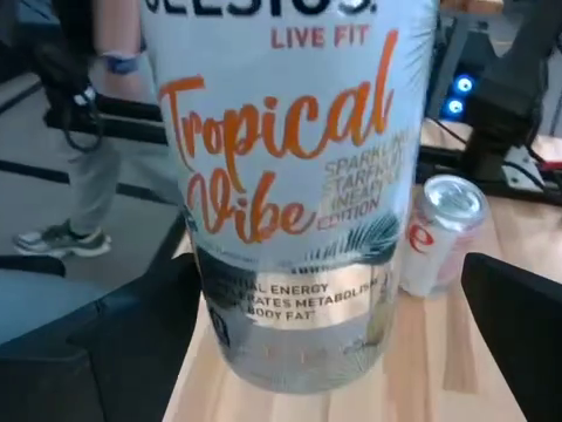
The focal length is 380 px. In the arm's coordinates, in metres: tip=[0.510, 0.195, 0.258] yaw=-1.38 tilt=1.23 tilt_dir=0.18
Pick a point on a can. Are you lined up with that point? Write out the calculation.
Can: pixel (451, 204)
Going straight down, the gripper lands at: (343, 272)
Error right in the image ≈ 0.119 m
Error up in the image ≈ 0.182 m
Image right, in the arm's axes = (cos(yaw), sin(yaw)) = (cos(-1.38), sin(-1.38)) = (0.190, -0.982)
Image up, in the arm's axes = (-sin(yaw), cos(yaw)) = (0.982, 0.190)
Move = error right * image right + error up * image up = 0.119 * (0.190, -0.982) + 0.182 * (0.982, 0.190) = (0.201, -0.082) m
New position = tip + move = (0.510, 0.195) + (0.201, -0.082) = (0.711, 0.113) m
Distance to move = sqrt(0.201^2 + (-0.082)^2) = 0.217 m
Lined up (within 0.02 m)? 0.217 >= 0.02, so no
